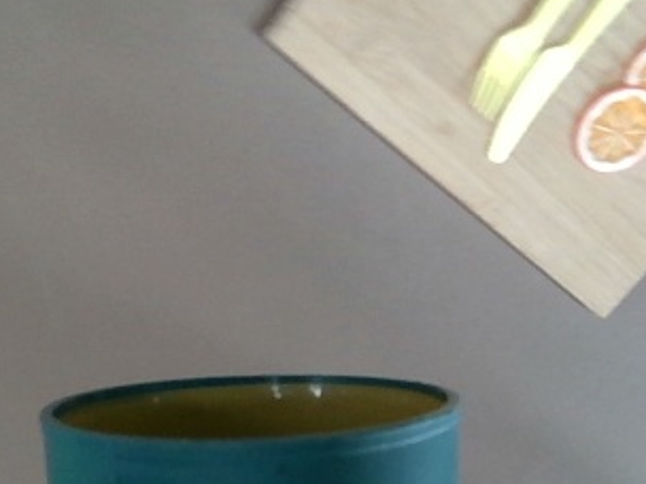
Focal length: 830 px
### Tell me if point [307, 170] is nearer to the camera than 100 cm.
Yep

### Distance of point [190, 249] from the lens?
From where the picture was taken, point [190, 249] is about 50.4 cm away.

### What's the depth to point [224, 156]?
The camera is separated from point [224, 156] by 48.9 cm.

